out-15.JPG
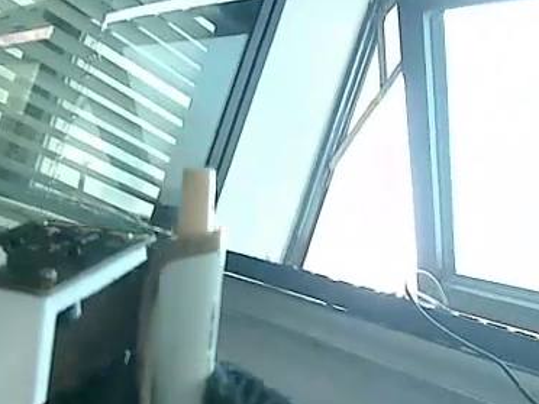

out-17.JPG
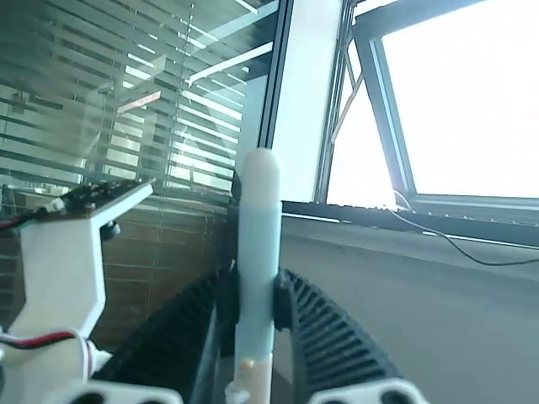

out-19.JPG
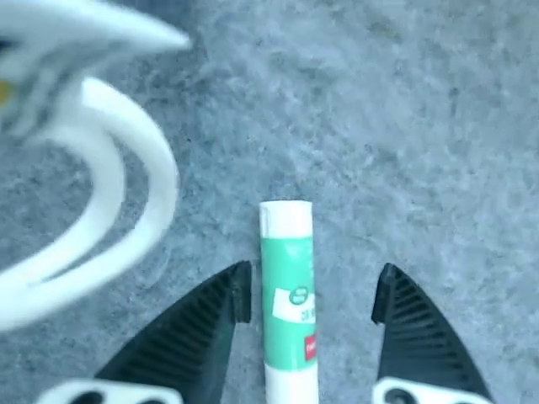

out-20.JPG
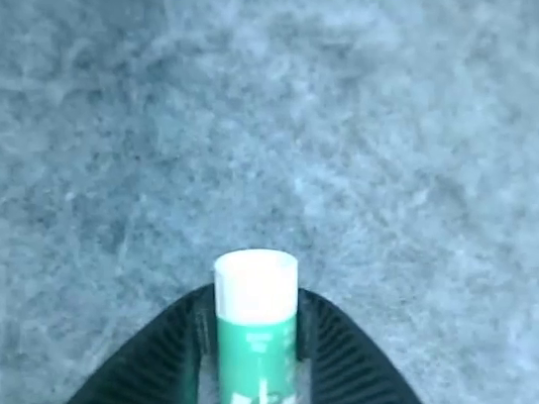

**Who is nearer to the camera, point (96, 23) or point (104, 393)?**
point (104, 393)

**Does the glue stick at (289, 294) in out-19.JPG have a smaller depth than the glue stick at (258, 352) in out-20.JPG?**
no

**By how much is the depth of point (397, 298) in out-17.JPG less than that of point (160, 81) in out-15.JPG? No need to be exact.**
0.20 m

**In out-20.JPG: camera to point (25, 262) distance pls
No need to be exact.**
0.13 m

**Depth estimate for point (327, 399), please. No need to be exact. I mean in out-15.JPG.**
0.58 m

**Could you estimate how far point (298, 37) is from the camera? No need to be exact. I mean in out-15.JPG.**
0.75 m

